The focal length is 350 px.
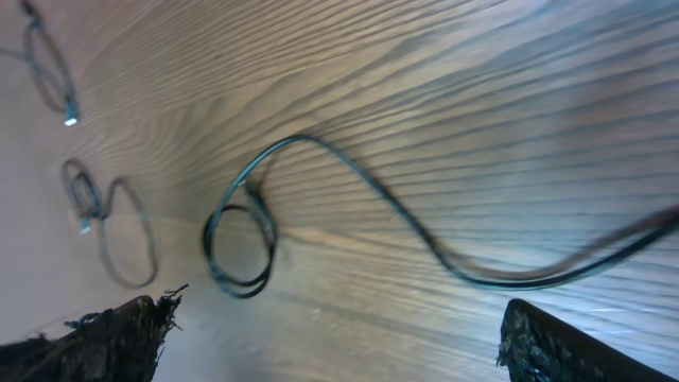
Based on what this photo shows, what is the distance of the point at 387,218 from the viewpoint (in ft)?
0.766

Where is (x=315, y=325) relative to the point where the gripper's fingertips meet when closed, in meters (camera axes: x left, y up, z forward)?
(0.020, -0.094, 0.229)

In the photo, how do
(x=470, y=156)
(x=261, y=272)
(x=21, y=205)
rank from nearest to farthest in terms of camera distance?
1. (x=470, y=156)
2. (x=261, y=272)
3. (x=21, y=205)

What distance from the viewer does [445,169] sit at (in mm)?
198

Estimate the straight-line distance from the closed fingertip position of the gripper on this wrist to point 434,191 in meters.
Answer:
0.130

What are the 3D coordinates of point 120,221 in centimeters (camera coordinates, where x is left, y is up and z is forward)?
(34.1, -5.2, 54.0)

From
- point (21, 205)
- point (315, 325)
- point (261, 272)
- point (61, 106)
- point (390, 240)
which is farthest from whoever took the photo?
point (21, 205)

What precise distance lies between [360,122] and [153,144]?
285 millimetres

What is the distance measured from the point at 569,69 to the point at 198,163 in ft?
1.033

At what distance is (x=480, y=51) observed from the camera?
167 millimetres

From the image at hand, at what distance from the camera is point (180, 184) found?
38.5cm

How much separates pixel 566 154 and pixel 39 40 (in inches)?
26.10

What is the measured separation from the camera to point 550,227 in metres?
0.175

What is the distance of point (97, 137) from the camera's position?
19.19 inches

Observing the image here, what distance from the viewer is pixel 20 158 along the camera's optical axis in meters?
0.686

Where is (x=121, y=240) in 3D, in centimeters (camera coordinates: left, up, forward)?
(35.6, -8.6, 56.7)

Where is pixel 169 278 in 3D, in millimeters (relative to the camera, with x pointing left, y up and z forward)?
(243, -131, 498)

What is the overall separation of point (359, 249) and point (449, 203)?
0.271 feet

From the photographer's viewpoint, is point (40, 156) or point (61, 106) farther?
point (40, 156)

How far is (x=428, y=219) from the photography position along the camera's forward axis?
21.5 cm

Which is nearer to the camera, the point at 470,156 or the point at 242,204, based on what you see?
the point at 470,156

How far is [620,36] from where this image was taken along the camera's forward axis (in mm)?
136

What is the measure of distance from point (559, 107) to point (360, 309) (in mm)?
201

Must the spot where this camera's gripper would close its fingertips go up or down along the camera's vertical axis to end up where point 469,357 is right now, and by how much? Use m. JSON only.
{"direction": "down", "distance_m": 0.079}

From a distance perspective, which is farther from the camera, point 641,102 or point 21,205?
point 21,205

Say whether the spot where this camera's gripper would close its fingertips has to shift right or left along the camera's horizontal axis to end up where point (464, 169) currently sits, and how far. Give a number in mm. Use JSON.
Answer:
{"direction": "right", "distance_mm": 71}

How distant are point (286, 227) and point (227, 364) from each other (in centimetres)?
29.9
